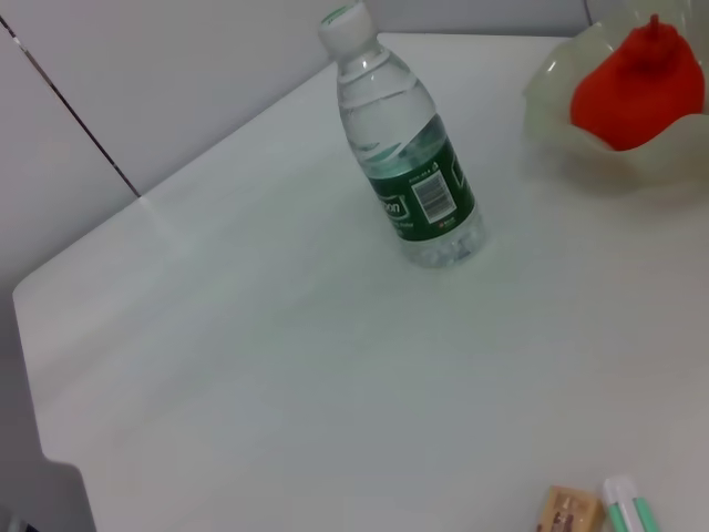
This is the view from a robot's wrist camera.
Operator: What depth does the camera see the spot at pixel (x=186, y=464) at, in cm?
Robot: 43.1 cm
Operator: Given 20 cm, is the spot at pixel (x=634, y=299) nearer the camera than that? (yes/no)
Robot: no
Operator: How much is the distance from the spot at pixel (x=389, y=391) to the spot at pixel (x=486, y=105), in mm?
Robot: 343 mm
